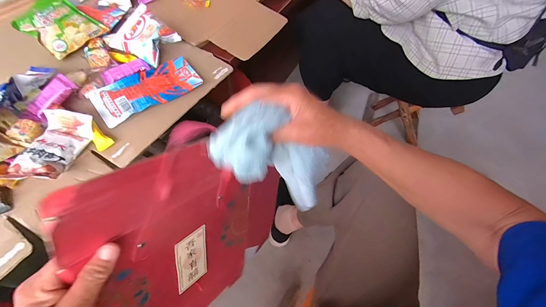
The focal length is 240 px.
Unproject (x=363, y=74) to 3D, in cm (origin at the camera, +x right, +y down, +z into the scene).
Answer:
(29.4, -25.6, 79.0)

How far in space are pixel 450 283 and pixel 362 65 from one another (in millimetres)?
734

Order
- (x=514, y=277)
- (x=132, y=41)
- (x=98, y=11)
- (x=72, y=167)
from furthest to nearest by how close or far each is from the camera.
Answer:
(x=98, y=11), (x=132, y=41), (x=72, y=167), (x=514, y=277)

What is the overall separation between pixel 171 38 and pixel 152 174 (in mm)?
424

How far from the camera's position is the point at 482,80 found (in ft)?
2.13

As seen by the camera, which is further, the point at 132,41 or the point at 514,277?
the point at 132,41

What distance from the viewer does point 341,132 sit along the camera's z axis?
0.936 feet

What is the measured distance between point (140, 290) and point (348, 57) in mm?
804

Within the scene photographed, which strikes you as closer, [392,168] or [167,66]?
[392,168]

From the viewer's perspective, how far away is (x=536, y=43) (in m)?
0.60

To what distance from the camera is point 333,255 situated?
449mm

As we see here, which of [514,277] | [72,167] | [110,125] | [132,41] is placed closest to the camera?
[514,277]

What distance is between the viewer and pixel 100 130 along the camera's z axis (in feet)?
1.45

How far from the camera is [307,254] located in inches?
31.76

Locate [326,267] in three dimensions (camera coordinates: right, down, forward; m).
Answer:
(0.098, 0.209, 0.444)

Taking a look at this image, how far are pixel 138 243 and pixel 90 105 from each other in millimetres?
341

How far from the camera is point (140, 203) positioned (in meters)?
0.25

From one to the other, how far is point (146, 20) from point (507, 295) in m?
0.72

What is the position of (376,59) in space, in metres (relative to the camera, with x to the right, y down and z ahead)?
(0.308, -0.280, 0.721)

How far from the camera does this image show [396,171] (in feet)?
0.97

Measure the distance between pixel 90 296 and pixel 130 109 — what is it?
34.8 cm

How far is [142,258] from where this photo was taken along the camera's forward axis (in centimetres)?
27.4

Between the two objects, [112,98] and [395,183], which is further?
[112,98]
